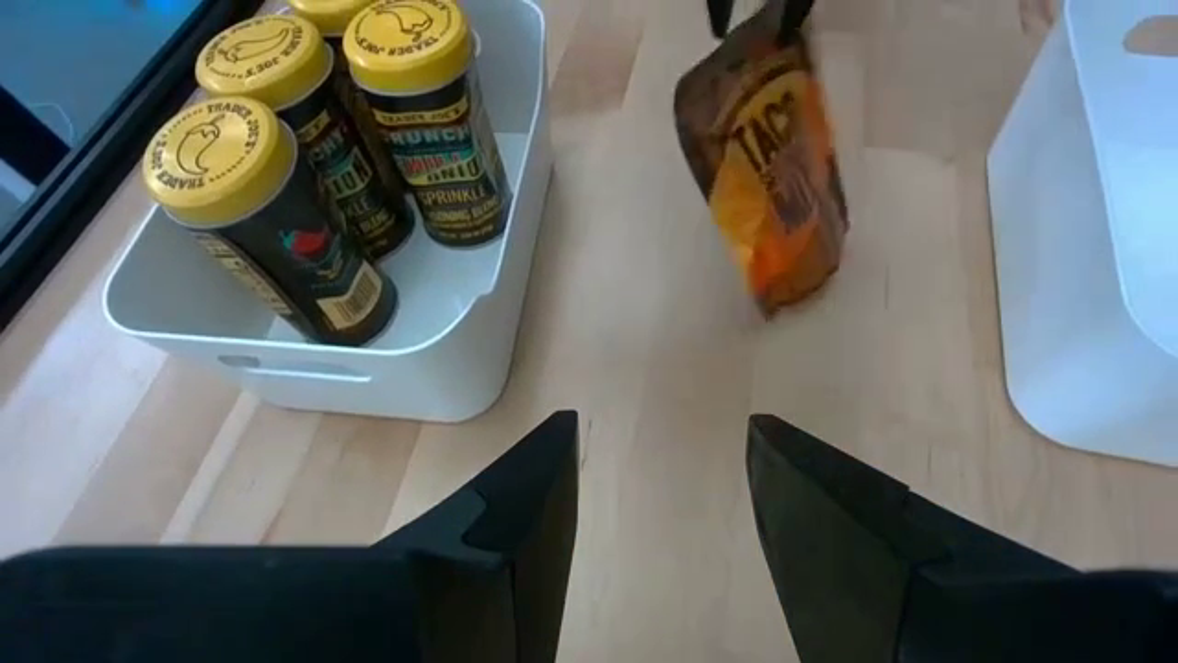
Taking the yellow lid at pixel (218,159) as the fixed target, in which direction, right or left, must the brown packet at pixel (750,107) travel within the frame?
Answer:
left
Is the yellow lid at pixel (218,159) less than 10 cm wide from edge to edge? Write 1 for yes and 0 for no.
Answer:
1
